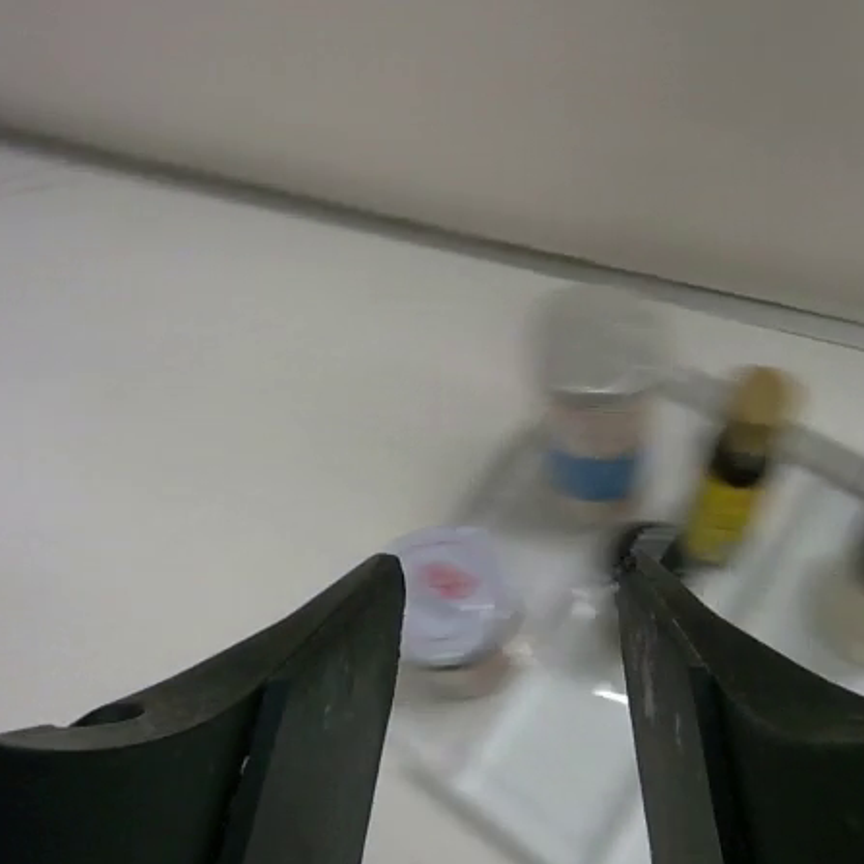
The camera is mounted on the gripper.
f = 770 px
[request] The white divided plastic tray at 536,762 is how far from the camera? A rough figure will do. Use a full sentence.
[reply] The depth of the white divided plastic tray at 536,762 is 38 cm.
